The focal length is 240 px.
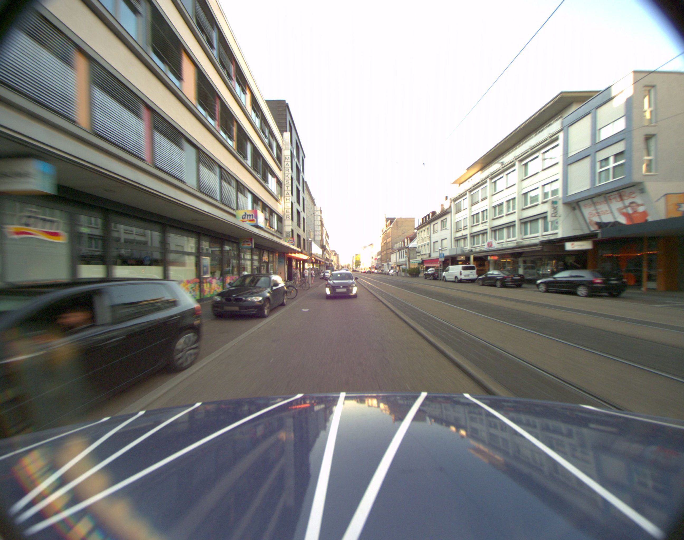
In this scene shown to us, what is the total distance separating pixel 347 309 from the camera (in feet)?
32.2

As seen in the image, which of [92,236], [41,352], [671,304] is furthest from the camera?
[671,304]

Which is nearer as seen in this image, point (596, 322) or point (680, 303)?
point (596, 322)

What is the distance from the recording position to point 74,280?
5797mm

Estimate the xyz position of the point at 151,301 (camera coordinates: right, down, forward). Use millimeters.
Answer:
(-2757, 410, 3447)

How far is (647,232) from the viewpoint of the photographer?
1166 cm

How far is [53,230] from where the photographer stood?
5397mm

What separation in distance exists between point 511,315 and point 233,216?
46.9 ft

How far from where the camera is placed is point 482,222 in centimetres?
2942

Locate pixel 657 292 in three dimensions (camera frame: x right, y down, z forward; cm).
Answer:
(1780, 113, 1361)

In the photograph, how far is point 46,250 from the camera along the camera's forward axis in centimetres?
528

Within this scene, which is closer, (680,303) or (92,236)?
(92,236)

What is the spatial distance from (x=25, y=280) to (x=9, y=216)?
1294 mm

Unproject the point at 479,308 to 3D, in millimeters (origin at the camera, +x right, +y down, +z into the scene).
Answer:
(5101, 1345, 9002)

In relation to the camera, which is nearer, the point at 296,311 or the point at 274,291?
the point at 274,291

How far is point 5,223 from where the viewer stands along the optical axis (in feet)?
15.3

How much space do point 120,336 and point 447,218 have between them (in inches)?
1616

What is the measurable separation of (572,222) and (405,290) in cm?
1402

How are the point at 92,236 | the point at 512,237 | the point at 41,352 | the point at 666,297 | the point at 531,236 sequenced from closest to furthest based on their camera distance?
1. the point at 41,352
2. the point at 92,236
3. the point at 666,297
4. the point at 531,236
5. the point at 512,237

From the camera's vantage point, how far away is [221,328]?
22.9 ft

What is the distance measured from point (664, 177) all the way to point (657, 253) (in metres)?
4.35

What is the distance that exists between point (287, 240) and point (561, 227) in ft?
78.8

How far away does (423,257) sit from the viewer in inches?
1960
